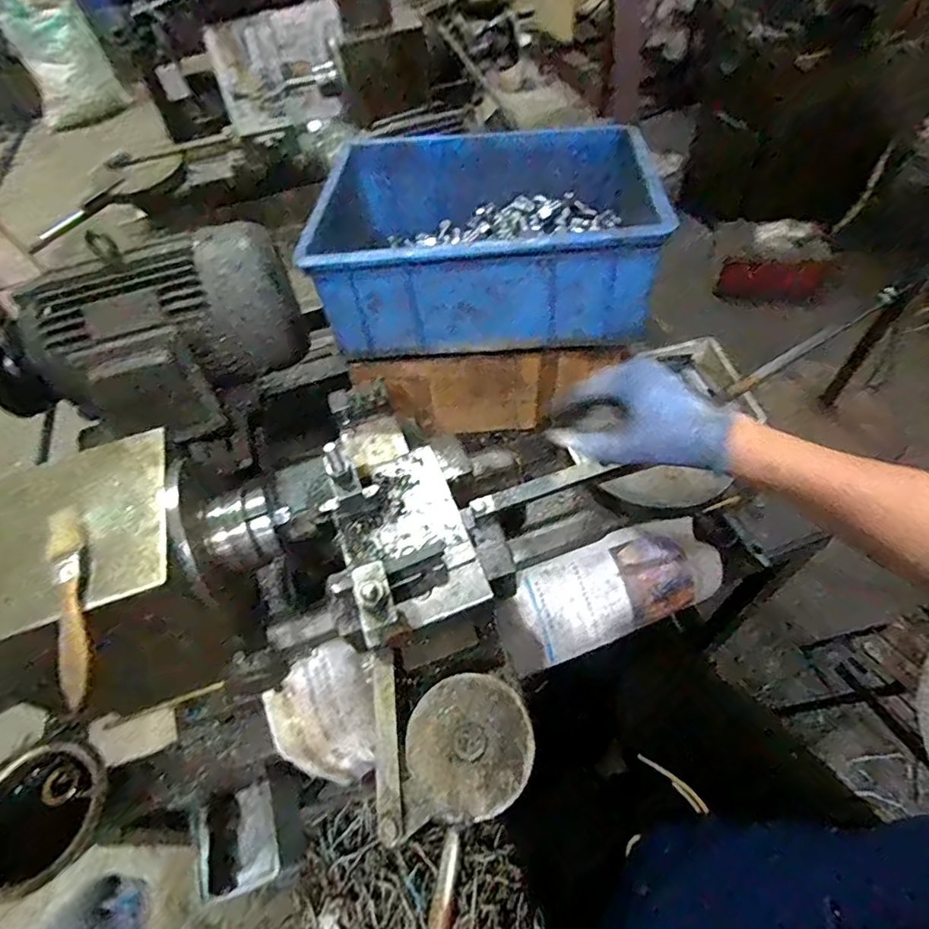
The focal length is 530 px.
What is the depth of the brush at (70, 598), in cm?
36.8
